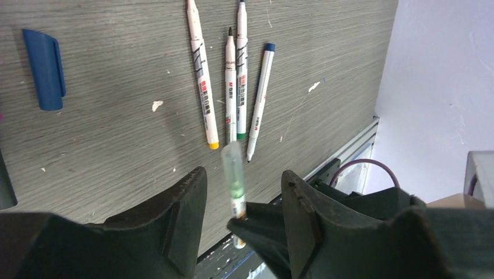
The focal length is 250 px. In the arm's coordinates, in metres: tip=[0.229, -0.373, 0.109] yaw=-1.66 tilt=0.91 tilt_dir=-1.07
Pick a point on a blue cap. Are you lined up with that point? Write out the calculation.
Blue cap: pixel (43, 70)
Going straight down, the gripper lands at: (224, 162)
Gap right in the image ≈ -0.066 m
Gap up in the image ≈ 0.058 m
Image right, in the arm's axes = (cos(yaw), sin(yaw)) = (cos(-1.66), sin(-1.66)) = (-0.089, -0.996)
Image up, in the arm's axes = (-sin(yaw), cos(yaw)) = (0.996, -0.089)
Move = gap right * image right + gap up * image up = -0.066 * (-0.089, -0.996) + 0.058 * (0.996, -0.089) = (0.064, 0.061) m
New position = tip + move = (0.229, -0.373) + (0.064, 0.061) = (0.293, -0.312) m
Length of the move = sqrt(0.064^2 + 0.061^2) = 0.088 m
Lined up (within 0.02 m)? 0.088 >= 0.02, so no
